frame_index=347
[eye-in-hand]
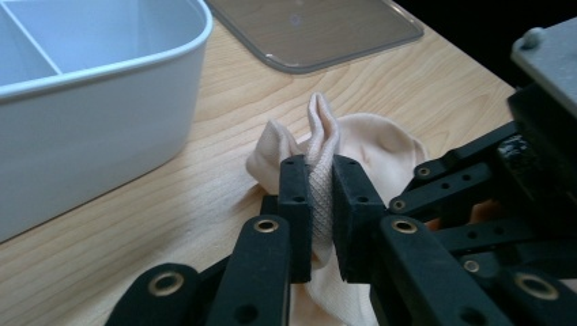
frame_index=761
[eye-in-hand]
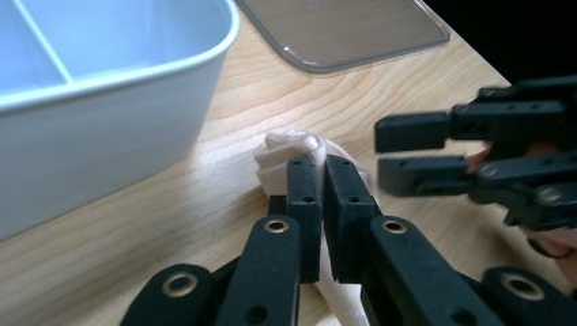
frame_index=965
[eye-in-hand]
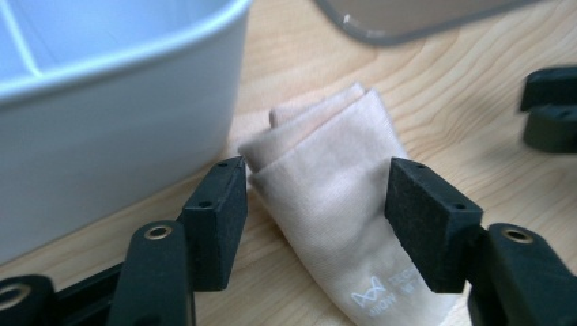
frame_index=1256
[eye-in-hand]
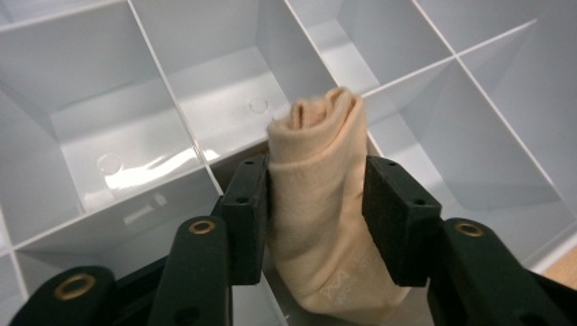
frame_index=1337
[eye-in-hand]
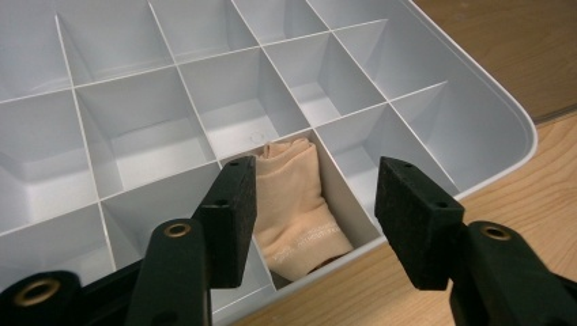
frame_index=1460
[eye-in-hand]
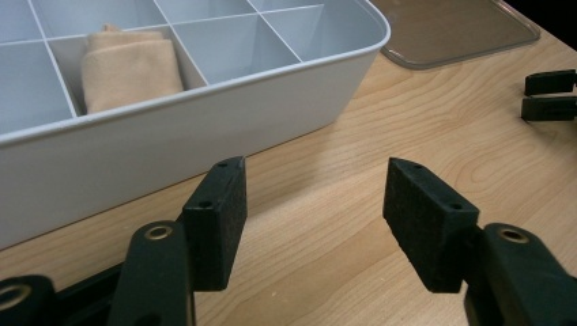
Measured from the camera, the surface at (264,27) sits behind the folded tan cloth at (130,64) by 5.0 cm.
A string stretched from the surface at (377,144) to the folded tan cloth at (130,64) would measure 18.0 cm.
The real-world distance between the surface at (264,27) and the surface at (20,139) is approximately 15.3 cm.
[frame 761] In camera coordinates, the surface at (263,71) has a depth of 22.4 cm.
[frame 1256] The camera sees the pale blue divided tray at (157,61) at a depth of 11.3 cm.
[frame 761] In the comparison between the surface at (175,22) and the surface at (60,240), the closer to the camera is the surface at (60,240).
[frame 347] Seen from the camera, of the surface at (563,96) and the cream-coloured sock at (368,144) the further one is the cream-coloured sock at (368,144).
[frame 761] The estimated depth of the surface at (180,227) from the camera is 14.1 cm.
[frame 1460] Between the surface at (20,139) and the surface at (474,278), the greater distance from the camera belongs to the surface at (20,139).
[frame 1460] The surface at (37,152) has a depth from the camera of 10.1 cm.
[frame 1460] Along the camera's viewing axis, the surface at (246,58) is 22.7 cm out.
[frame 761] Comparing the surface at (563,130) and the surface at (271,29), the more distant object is the surface at (271,29).
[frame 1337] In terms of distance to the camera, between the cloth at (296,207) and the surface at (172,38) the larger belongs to the surface at (172,38).
